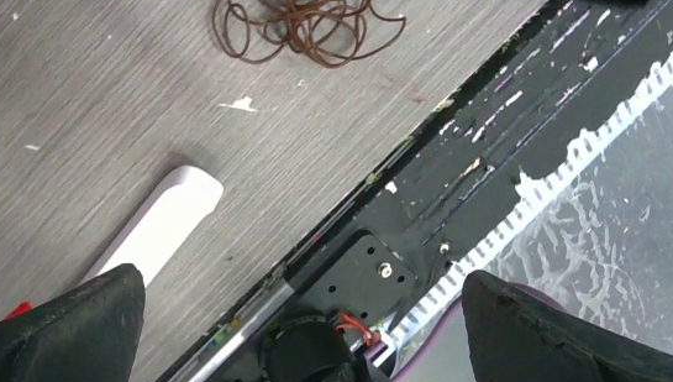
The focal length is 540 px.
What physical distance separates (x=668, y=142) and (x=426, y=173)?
233 millimetres

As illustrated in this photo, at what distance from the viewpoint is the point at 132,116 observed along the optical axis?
0.305 meters

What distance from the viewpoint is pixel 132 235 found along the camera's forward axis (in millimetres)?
310

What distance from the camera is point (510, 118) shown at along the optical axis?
403 mm

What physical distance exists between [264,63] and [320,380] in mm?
202

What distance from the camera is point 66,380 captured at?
97 millimetres

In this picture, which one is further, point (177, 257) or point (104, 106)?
point (177, 257)

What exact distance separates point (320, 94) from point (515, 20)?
147 millimetres

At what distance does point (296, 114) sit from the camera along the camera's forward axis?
34.1 cm

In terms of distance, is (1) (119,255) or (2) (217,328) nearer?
(1) (119,255)

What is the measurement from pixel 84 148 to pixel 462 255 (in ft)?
0.950

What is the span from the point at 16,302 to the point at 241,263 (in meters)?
0.143

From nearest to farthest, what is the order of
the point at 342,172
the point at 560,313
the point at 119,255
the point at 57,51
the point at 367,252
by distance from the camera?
the point at 560,313 < the point at 57,51 < the point at 119,255 < the point at 342,172 < the point at 367,252

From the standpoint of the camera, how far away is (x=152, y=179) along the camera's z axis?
1.060 ft

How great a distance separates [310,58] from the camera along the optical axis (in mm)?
331

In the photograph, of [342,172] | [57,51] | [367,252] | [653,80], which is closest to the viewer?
[57,51]

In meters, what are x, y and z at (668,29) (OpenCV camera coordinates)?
(0.252, -0.123, 0.421)

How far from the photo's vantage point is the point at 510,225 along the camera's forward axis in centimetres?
44.1

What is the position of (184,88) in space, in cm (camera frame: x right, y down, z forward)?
(-8.9, -6.0, 31.0)

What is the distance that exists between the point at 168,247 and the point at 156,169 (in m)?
0.048

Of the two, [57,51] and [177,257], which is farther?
[177,257]

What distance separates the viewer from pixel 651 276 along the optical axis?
0.535 metres

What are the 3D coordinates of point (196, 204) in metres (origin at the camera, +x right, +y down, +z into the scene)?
(-0.084, 0.008, 0.315)
